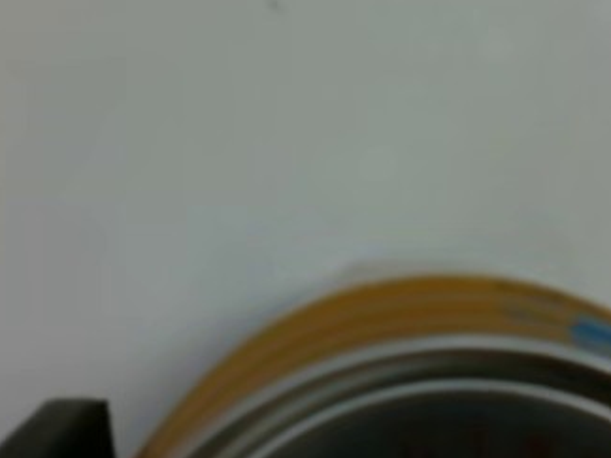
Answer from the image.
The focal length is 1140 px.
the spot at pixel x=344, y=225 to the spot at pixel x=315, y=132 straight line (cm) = 1.4
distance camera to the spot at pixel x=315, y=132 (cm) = 16.0
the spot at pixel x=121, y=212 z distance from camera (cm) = 16.2
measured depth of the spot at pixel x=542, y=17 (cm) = 15.8
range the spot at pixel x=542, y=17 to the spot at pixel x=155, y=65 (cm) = 5.5
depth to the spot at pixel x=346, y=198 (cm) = 15.9
